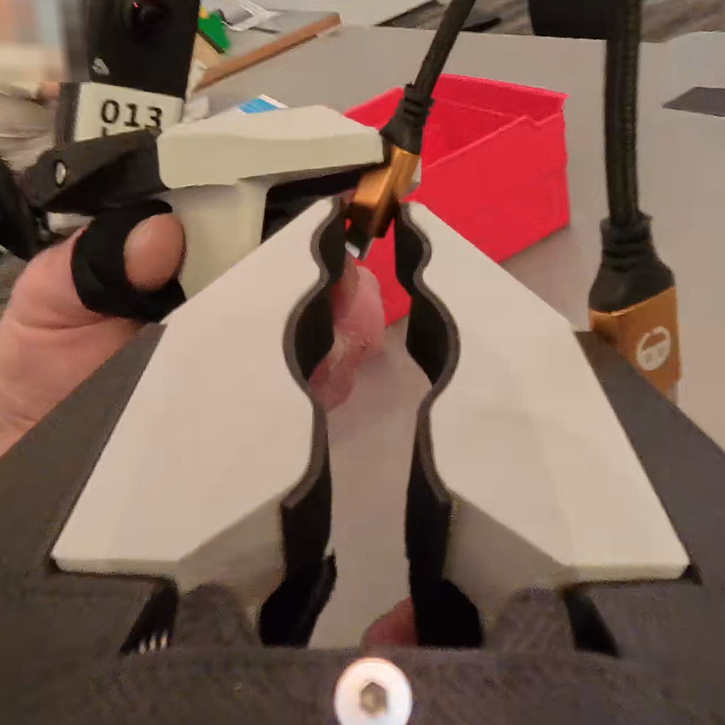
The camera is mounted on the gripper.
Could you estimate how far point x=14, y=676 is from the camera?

2.4 inches

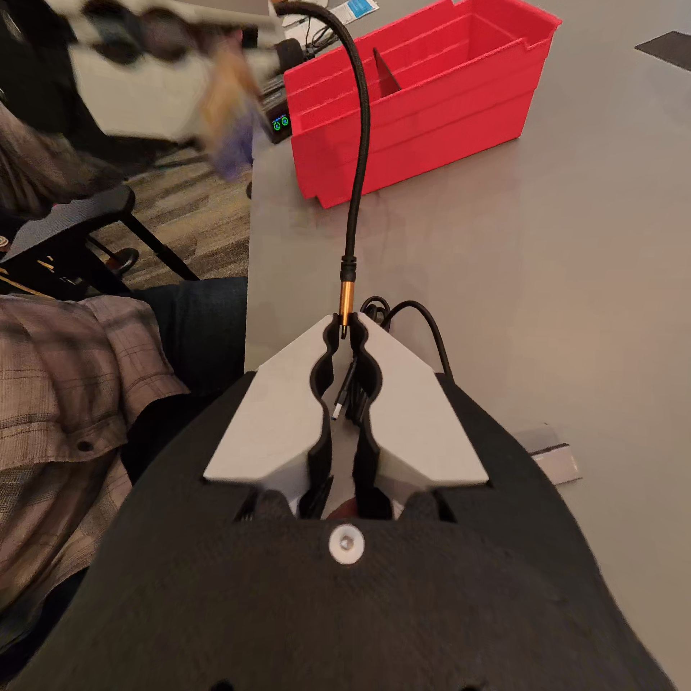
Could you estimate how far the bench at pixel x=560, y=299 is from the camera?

9.9 inches

